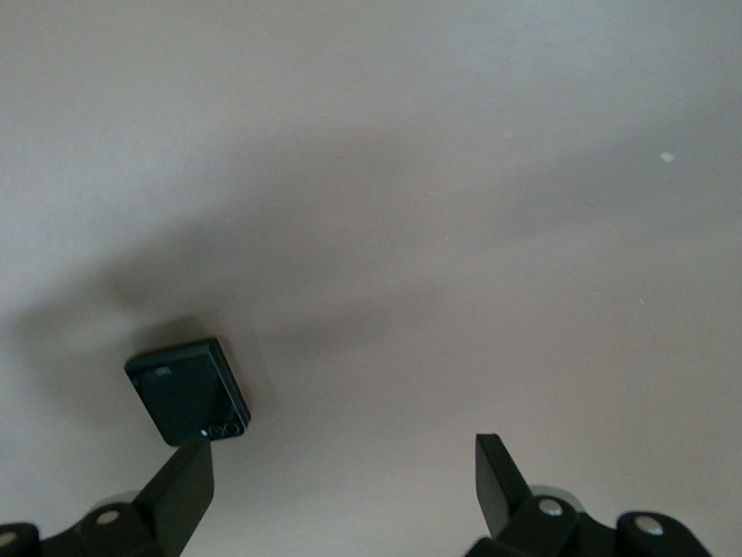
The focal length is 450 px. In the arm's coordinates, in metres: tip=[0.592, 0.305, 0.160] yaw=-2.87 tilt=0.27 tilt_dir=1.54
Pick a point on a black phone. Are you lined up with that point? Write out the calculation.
Black phone: at (187, 388)
Where the gripper would land: (374, 280)
Gap right in the picture ~ -0.138 m
Gap up in the picture ~ -0.079 m
Picture right, in the arm's axes = (cos(yaw), sin(yaw)) = (cos(-2.87), sin(-2.87)) = (-0.963, -0.268)
Picture up, in the arm's axes = (-sin(yaw), cos(yaw)) = (0.268, -0.963)
Move = gap right * picture right + gap up * picture up = -0.138 * (-0.963, -0.268) + (-0.079) * (0.268, -0.963) = (0.112, 0.113) m
Target = tip + move = (0.592, 0.305) + (0.112, 0.113) = (0.704, 0.418) m
Length of the move = sqrt(0.112**2 + 0.113**2) = 0.159 m
Lined up (within 0.02 m)? 0.159 >= 0.02, so no
